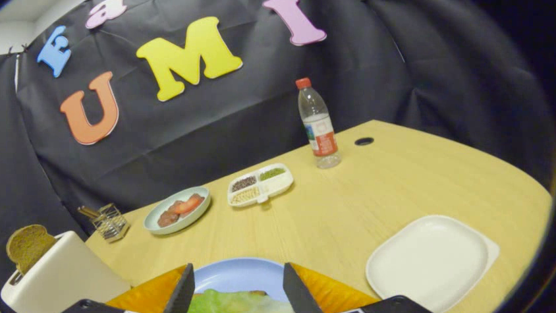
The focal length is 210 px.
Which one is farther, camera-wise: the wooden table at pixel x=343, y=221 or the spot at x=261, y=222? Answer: spot at x=261, y=222
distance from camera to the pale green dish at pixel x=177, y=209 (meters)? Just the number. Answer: 0.495
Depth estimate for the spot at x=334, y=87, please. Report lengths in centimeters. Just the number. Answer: 83.5
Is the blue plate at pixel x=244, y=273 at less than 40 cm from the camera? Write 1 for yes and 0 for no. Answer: 1
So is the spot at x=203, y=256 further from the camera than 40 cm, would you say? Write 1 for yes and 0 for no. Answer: 0
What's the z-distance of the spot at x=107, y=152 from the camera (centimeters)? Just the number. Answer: 66.4
